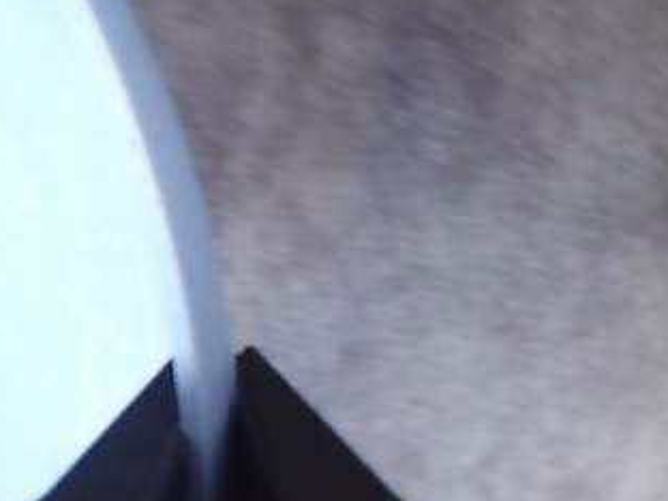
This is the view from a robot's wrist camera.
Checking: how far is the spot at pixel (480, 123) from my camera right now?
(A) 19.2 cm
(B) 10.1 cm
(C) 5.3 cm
(A) 19.2 cm
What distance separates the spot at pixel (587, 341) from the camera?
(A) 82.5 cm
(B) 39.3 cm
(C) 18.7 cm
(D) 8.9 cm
(C) 18.7 cm
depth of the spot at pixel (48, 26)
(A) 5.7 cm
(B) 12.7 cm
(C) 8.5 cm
(B) 12.7 cm
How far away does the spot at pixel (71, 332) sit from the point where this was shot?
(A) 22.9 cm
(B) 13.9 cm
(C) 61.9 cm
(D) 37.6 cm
(B) 13.9 cm
